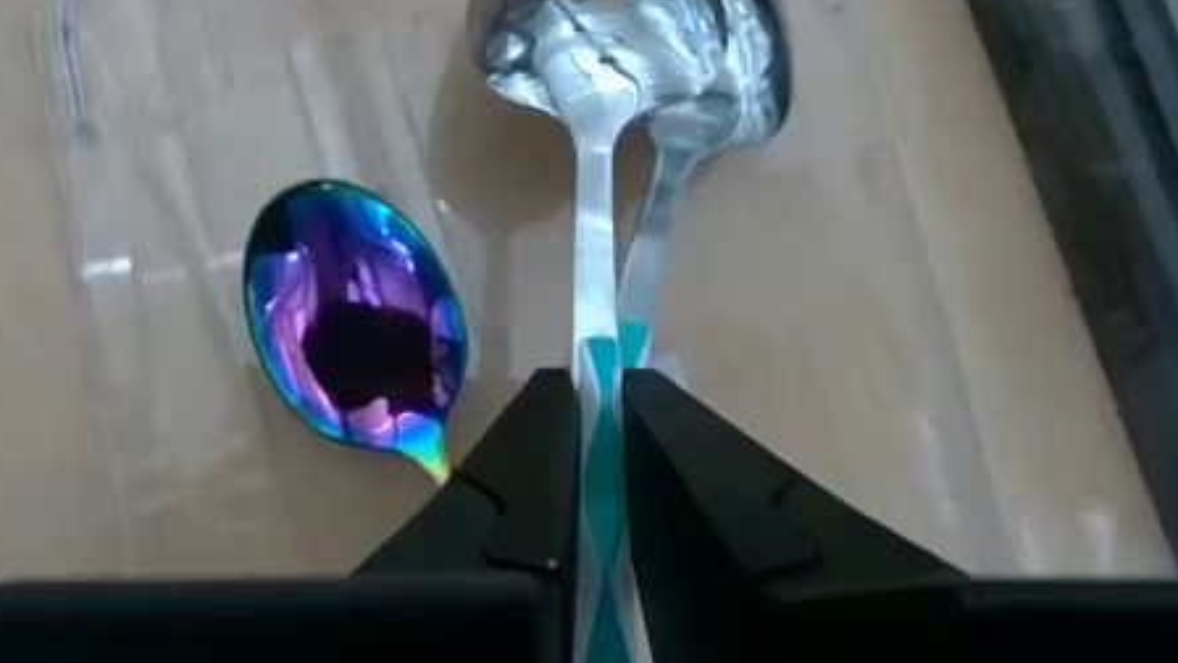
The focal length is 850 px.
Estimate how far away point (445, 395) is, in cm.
12.8
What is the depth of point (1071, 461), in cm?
16.6
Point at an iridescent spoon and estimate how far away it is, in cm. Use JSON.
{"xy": [353, 303], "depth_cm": 12.4}
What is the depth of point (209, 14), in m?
0.146
